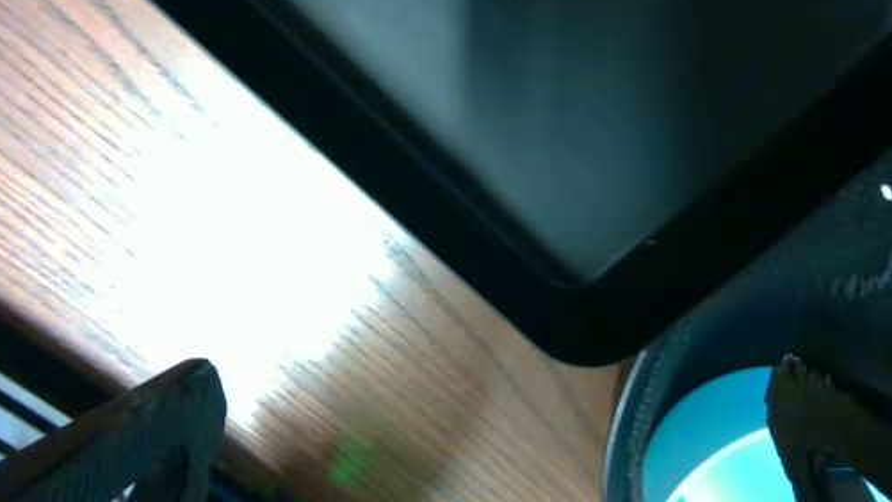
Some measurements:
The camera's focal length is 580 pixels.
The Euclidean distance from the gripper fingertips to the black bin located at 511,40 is 0.14 meters.
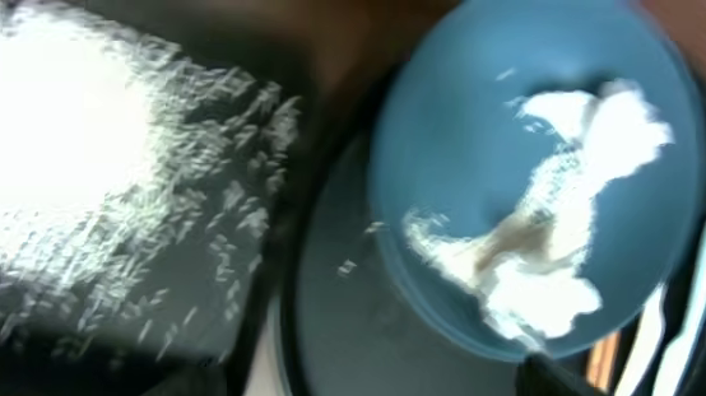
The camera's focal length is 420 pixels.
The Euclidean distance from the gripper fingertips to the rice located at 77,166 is 0.19 meters.
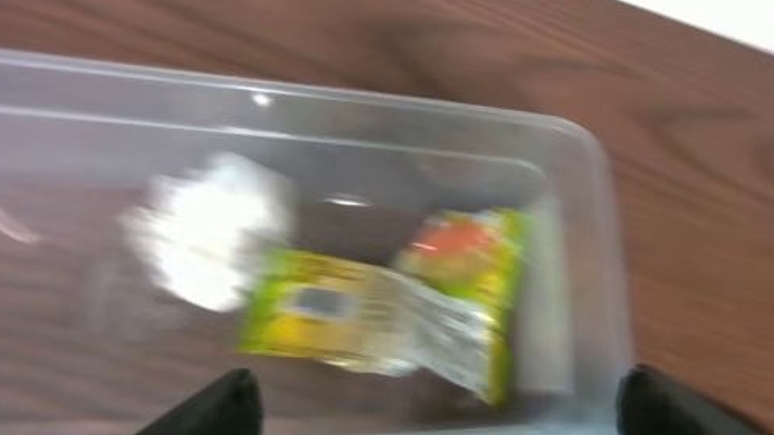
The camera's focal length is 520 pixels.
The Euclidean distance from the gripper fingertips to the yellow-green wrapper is 0.16 meters.
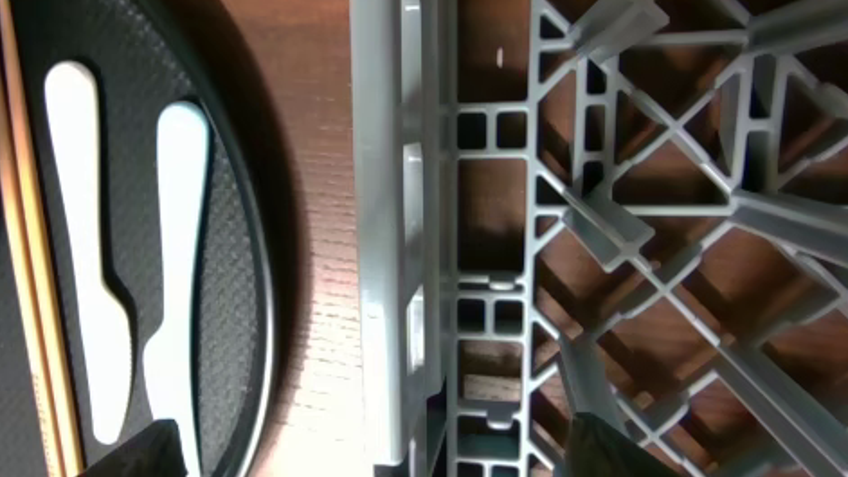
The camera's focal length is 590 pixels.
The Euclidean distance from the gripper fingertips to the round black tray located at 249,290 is 0.16 meters.
